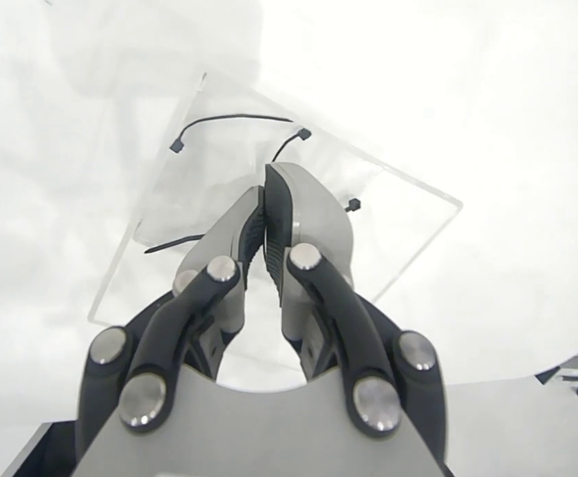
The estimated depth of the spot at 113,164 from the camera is 4.7 inches.
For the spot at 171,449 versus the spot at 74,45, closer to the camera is the spot at 171,449.
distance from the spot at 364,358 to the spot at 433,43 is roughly 4.7 inches
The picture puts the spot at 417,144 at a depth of 5.6 inches.
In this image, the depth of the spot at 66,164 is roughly 4.6 inches.
